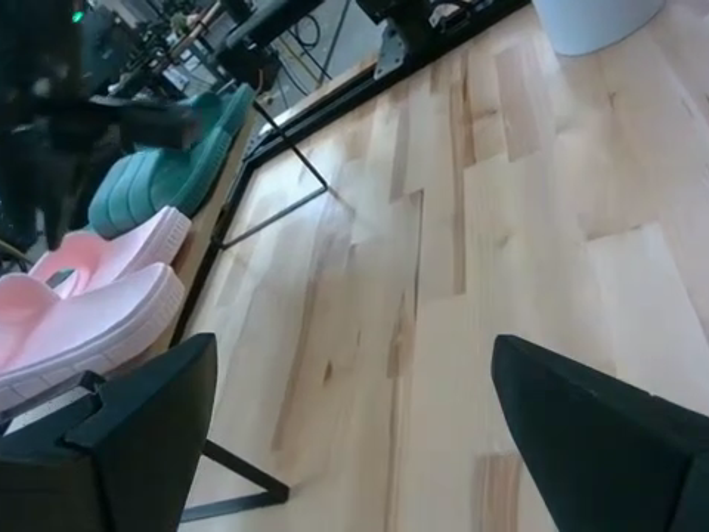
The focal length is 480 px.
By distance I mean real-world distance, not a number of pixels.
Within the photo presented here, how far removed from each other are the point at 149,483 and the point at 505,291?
32.2 centimetres

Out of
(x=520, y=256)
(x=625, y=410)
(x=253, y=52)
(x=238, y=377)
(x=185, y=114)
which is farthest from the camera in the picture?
(x=253, y=52)

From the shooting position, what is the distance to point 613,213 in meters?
0.349

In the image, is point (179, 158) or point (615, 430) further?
point (179, 158)

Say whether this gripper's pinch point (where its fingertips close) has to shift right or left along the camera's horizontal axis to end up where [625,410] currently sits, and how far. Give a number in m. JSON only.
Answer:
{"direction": "right", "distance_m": 0.039}

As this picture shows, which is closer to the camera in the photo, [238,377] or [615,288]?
[615,288]

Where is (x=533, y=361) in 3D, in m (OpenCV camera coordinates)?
(0.034, 0.018, 0.093)

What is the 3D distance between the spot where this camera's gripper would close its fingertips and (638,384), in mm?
224

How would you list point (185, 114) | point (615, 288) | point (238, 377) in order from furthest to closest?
point (238, 377)
point (615, 288)
point (185, 114)

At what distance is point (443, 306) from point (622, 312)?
0.124m

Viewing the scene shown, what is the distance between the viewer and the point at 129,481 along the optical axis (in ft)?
0.210

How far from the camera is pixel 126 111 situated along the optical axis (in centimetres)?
25.4

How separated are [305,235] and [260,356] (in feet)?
0.565

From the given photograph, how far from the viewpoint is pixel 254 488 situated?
38.0cm

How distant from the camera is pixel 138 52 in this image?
3590 millimetres

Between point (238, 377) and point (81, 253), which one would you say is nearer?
point (81, 253)

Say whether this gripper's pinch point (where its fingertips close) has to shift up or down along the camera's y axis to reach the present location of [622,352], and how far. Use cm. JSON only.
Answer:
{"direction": "down", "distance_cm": 2.9}

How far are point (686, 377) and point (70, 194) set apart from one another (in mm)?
353

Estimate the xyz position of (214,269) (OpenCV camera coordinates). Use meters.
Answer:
(-0.209, 0.006, 0.697)

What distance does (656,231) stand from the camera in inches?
12.60

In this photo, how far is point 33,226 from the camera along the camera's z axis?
0.902 ft

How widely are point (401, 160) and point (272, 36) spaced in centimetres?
68.2

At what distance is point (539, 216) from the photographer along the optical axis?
38.7cm

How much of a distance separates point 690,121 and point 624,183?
0.207ft

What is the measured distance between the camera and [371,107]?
71.7 cm

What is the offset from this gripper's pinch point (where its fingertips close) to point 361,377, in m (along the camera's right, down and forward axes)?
(0.004, 0.071, 0.280)

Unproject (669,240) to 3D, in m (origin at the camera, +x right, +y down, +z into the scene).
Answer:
(0.194, -0.016, 0.312)
